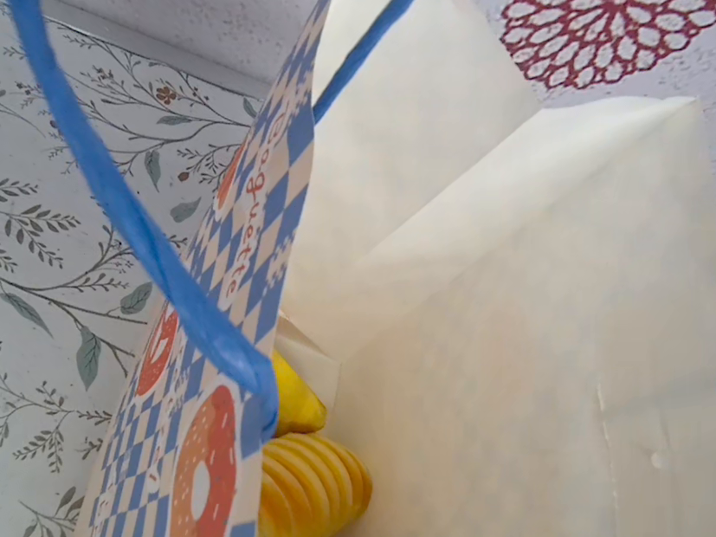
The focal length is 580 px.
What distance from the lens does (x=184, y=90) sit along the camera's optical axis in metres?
0.483

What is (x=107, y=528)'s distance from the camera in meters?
0.213

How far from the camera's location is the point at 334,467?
293 millimetres

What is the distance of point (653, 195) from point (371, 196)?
0.363 ft

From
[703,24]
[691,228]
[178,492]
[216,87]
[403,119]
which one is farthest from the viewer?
[703,24]

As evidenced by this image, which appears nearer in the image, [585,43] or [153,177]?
[153,177]

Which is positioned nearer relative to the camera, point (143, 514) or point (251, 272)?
point (251, 272)

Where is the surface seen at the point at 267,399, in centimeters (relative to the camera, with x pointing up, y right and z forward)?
(-2.2, -1.7, 10.1)

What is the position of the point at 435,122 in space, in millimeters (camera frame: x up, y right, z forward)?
(54, 27, 258)

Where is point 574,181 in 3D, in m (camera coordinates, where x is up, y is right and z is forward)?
(0.030, 0.082, 0.263)

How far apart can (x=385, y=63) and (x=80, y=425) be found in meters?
0.259

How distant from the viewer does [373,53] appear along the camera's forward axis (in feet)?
0.778

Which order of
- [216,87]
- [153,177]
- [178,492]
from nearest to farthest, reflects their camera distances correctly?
[178,492] → [153,177] → [216,87]

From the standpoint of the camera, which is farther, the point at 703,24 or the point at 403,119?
the point at 703,24

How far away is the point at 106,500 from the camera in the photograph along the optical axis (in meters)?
0.238

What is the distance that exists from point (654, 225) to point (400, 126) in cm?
10.0

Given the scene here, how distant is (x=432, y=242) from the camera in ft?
0.995

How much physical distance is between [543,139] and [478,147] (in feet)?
0.078

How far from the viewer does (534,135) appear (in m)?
0.255

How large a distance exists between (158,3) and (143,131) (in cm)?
11.1

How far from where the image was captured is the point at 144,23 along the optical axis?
1.624ft

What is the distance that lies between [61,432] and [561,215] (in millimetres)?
291

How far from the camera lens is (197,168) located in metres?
0.458
